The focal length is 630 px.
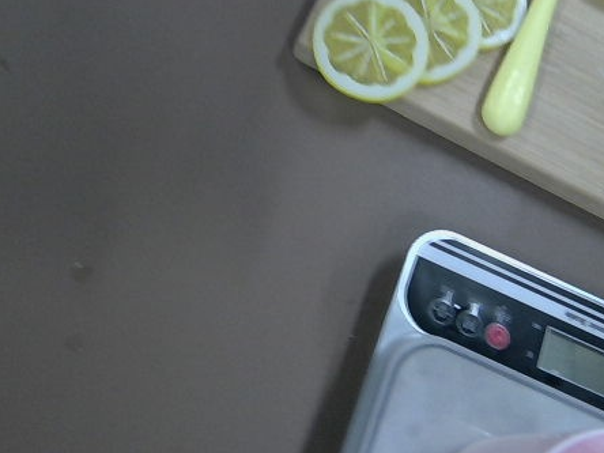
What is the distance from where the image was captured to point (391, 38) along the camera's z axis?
1.069ft

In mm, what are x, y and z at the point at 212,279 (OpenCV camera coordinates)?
(-43, 26, 305)

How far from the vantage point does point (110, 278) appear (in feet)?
0.971

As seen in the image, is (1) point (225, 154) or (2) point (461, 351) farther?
(1) point (225, 154)

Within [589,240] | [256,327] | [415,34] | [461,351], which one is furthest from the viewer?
[589,240]

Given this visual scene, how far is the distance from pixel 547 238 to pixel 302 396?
157 mm

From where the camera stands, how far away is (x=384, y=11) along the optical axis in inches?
12.88

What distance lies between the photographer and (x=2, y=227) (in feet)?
0.955

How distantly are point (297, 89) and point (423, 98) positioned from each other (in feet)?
0.217

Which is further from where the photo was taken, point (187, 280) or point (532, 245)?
point (532, 245)

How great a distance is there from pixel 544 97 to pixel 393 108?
0.082 m

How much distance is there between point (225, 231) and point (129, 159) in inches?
2.31

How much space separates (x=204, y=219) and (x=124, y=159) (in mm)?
49

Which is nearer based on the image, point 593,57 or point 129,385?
point 129,385

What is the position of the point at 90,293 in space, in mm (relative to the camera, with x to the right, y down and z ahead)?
(-99, 31, 293)

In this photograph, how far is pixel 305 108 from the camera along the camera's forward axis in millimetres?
333

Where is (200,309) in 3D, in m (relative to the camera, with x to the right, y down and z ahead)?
(-0.048, 0.040, 0.301)

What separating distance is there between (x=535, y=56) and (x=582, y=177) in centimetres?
6.9

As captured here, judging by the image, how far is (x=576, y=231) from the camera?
1.140 feet

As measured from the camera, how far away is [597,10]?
14.19 inches

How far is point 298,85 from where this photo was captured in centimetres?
33.5

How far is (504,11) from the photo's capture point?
0.345 meters

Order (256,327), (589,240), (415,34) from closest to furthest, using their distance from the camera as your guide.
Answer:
(256,327), (415,34), (589,240)
